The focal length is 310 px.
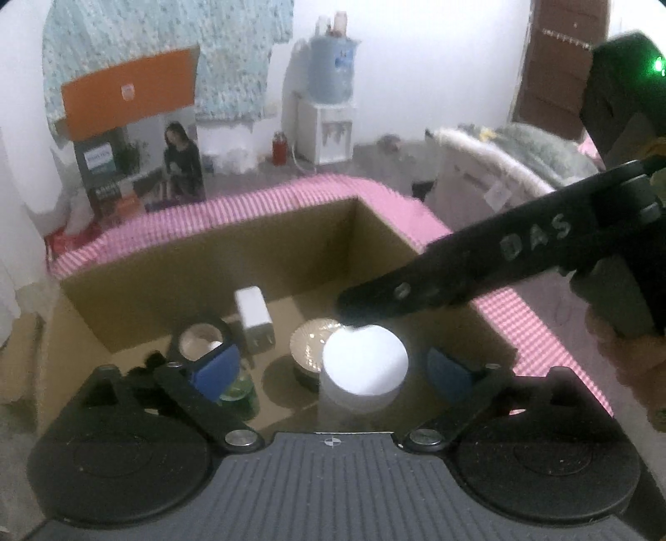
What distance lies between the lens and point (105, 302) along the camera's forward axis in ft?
0.743

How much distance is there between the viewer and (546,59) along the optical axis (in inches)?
68.80

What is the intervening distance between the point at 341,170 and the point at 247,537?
1705 millimetres

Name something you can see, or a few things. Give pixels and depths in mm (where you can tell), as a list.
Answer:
- white-lidded jar [364, 362]: 171 mm
- printed carton [142, 167]: 844 mm
- water dispenser [329, 108]
- open cardboard box [233, 254]: 274 mm

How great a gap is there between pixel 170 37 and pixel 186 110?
2.231 feet

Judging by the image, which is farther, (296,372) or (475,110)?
(475,110)

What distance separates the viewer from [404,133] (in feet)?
6.545

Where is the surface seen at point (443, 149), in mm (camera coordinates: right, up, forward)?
(265, 304, 677)

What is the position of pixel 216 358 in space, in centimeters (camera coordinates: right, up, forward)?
(-4.7, -3.3, 11.6)

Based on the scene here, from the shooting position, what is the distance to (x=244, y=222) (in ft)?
0.852

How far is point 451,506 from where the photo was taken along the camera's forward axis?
0.041 m

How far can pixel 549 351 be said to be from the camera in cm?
30.6

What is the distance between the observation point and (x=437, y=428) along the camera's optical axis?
64 millimetres

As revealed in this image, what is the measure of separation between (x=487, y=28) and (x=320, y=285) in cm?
258.0

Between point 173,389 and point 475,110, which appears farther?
point 475,110

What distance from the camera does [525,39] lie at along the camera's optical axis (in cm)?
179.4

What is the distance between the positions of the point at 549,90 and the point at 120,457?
316.6 centimetres
